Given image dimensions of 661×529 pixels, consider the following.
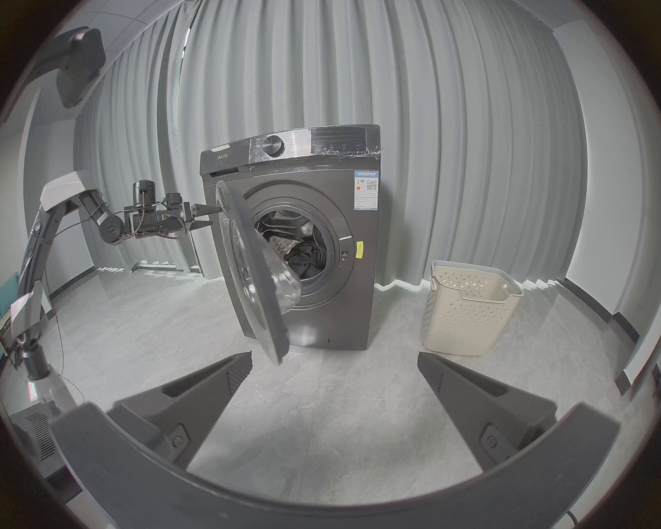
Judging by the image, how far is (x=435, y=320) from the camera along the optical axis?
643mm

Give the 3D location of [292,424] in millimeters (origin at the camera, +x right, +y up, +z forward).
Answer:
(-128, -529, 459)

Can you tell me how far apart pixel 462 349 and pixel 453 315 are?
8.28 inches

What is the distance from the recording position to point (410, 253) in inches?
45.41

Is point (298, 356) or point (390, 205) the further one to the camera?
point (390, 205)

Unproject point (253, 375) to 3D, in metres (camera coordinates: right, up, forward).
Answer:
(-0.316, -0.460, 0.628)

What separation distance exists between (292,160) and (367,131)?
0.724 ft

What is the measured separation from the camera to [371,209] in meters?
0.489

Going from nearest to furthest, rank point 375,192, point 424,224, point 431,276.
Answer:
point 375,192 → point 431,276 → point 424,224

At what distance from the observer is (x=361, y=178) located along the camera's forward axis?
0.457 metres

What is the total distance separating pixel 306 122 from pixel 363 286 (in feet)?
3.089

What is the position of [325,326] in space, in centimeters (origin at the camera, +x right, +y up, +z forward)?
(-2.3, -25.0, 69.3)

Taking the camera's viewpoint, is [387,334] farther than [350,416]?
Yes

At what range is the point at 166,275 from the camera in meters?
1.496

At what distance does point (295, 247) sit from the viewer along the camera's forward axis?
793 mm

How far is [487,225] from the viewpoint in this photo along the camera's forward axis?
3.134ft

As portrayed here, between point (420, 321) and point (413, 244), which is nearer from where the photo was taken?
point (420, 321)

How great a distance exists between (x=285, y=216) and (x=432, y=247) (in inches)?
37.30

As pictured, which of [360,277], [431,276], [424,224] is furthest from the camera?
[424,224]

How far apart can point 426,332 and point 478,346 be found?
0.256 meters

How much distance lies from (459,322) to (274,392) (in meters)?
0.765

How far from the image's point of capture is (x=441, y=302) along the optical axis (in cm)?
60.4

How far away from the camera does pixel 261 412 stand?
1.603 feet
